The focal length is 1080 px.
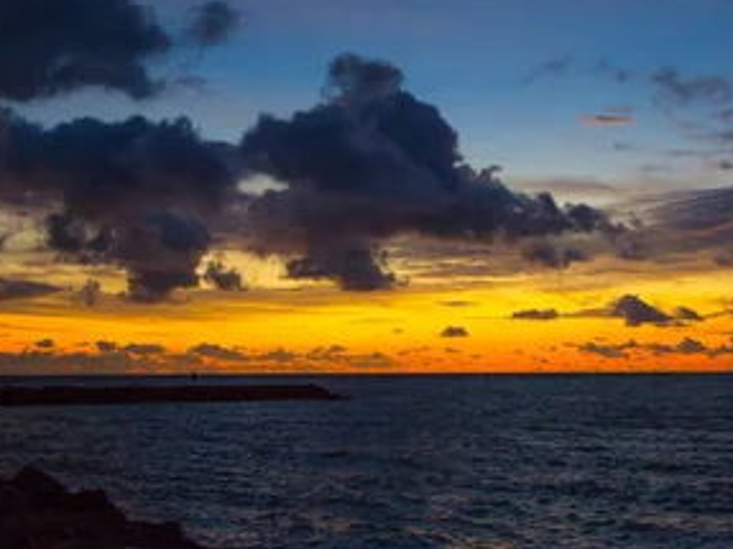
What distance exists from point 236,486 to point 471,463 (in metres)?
12.3

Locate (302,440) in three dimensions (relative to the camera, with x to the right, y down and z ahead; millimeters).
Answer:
(-3581, 9586, 63014)

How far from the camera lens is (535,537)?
933 inches

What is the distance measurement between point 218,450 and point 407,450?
9277 mm

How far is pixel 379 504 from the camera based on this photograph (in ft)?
98.5

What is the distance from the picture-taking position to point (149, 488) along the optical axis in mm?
35283

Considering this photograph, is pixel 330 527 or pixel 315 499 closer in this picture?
pixel 330 527

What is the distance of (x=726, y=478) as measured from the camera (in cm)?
3697

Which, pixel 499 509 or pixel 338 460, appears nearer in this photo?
pixel 499 509

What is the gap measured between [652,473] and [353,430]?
38.1 meters

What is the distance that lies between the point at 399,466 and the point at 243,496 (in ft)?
38.3

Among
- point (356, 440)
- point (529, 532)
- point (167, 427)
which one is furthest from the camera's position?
point (167, 427)

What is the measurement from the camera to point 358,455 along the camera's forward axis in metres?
49.9

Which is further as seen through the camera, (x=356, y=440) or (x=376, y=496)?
(x=356, y=440)

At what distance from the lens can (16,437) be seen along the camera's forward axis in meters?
64.4

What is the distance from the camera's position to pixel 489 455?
4929cm

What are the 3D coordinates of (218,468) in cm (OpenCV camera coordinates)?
(-569, 758, 4295)

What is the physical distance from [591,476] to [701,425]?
41.0 meters

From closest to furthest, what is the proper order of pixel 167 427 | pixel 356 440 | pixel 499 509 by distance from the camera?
pixel 499 509
pixel 356 440
pixel 167 427

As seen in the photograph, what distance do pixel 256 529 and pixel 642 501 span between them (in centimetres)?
1138

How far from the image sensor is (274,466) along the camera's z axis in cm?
4373

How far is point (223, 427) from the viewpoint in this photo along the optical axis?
260ft

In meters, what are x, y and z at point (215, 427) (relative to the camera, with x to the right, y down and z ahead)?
(-10.70, 11.05, 79.28)
